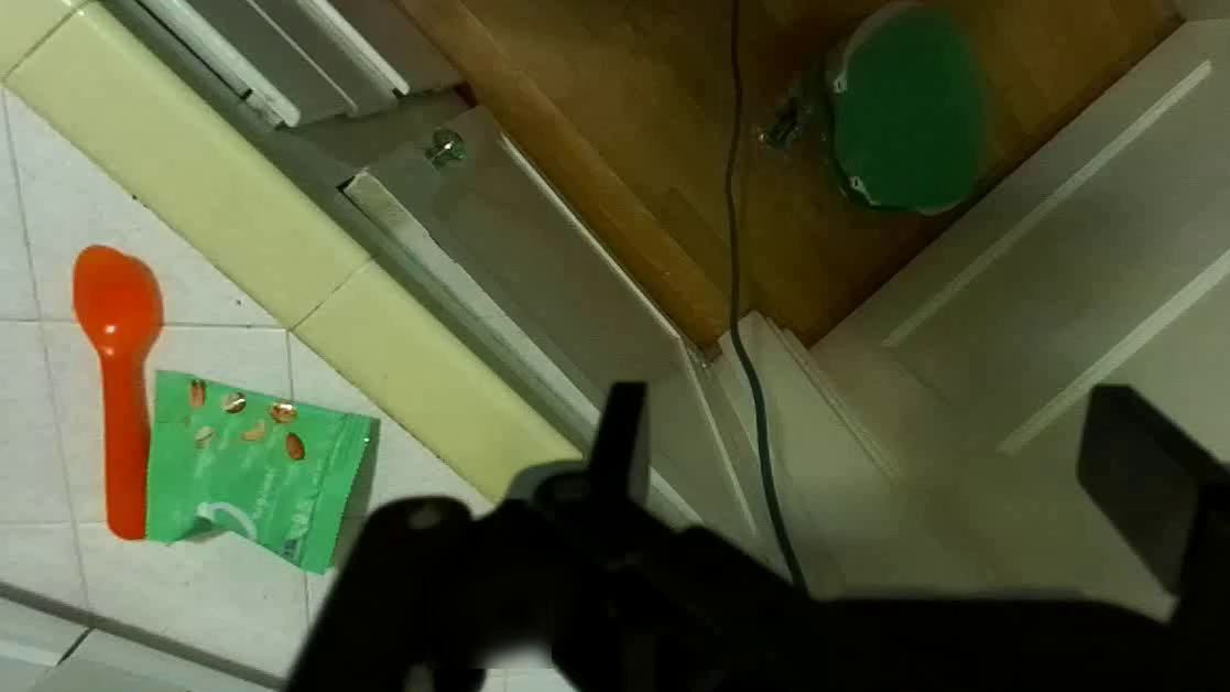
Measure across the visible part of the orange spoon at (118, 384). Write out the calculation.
Physical span: about 15.0 cm
Edges: (118, 249), (118, 536)
Span in the image = 536 - 249 = 287 px
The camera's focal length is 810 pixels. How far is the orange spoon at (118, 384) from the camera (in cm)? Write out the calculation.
Depth = focal length * physical span / span in the image = 810 * 15.0 / 287 = 42.3 cm
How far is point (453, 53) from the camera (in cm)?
109.6
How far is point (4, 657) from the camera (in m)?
0.38
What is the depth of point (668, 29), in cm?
112.6
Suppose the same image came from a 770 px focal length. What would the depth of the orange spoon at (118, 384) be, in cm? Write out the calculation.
Depth = focal length * physical span / span in the image = 770 * 15.0 / 287 = 40.2 cm
